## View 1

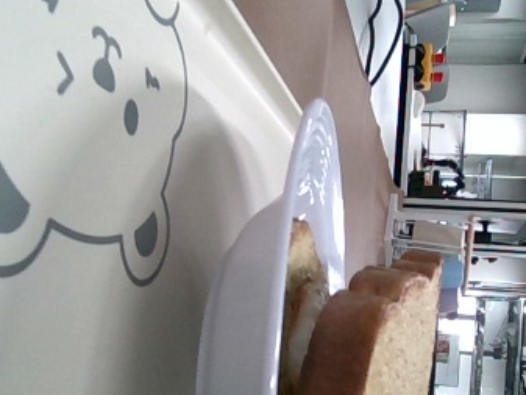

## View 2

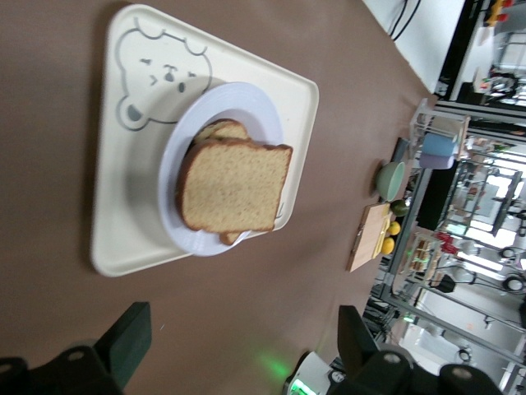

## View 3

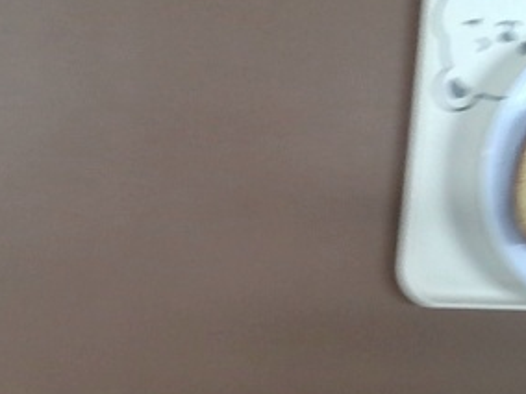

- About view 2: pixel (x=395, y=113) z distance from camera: 98.1 centimetres
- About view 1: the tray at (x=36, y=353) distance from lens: 14.9 centimetres
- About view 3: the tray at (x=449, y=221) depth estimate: 58.2 centimetres
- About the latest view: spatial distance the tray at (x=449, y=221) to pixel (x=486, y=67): 12.1 centimetres
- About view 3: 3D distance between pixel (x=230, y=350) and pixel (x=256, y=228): 10.0 centimetres
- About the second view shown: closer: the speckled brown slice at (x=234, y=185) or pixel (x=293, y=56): the speckled brown slice at (x=234, y=185)
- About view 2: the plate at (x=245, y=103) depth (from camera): 39.3 centimetres
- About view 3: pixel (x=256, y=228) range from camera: 56.1 centimetres
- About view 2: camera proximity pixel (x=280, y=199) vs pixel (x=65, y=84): pixel (x=65, y=84)
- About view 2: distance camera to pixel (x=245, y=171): 36.6 centimetres
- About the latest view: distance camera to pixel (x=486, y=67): 57.6 centimetres
